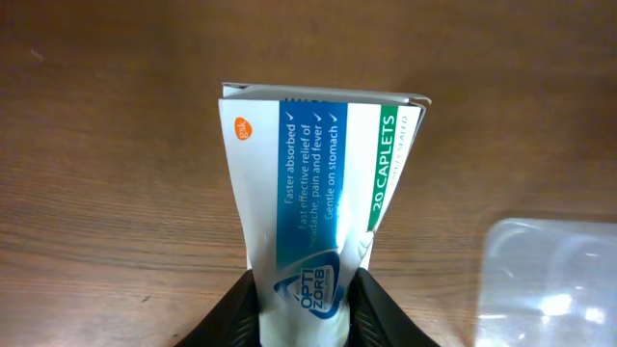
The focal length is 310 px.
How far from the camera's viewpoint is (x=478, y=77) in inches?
8.67

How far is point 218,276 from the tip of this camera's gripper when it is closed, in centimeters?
14.6

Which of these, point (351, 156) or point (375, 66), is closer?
point (351, 156)

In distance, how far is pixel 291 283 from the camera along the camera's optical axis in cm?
7.8

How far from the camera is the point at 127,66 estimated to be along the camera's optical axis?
21.1cm

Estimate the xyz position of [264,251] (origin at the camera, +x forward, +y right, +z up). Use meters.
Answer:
(0.077, -0.011, -0.019)

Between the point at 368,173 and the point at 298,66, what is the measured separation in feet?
0.53

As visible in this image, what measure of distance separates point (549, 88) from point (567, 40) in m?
0.04

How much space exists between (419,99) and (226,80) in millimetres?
135

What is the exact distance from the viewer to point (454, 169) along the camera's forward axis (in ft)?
0.73

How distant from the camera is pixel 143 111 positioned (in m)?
0.21

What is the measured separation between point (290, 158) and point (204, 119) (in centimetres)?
16.4

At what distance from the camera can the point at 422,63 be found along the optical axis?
21.8 centimetres

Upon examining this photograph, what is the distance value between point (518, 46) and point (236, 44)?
19.8cm

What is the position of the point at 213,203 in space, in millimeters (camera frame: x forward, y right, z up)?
(218, -67, -21)

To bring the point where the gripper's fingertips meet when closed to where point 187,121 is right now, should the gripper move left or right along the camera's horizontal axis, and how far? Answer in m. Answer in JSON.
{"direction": "left", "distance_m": 0.083}

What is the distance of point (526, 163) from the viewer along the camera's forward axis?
0.23 m

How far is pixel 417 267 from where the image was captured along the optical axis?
0.23m

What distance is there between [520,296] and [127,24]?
13.37 inches

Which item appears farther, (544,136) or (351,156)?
(544,136)

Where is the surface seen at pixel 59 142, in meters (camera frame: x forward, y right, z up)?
(0.212, -0.172, 0.022)

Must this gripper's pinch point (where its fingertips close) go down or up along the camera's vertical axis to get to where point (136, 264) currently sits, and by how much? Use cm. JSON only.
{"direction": "down", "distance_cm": 3.0}

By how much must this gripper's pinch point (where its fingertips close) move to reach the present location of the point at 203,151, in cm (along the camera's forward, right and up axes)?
(12.1, -7.2, 4.9)

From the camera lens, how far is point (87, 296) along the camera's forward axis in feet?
0.72
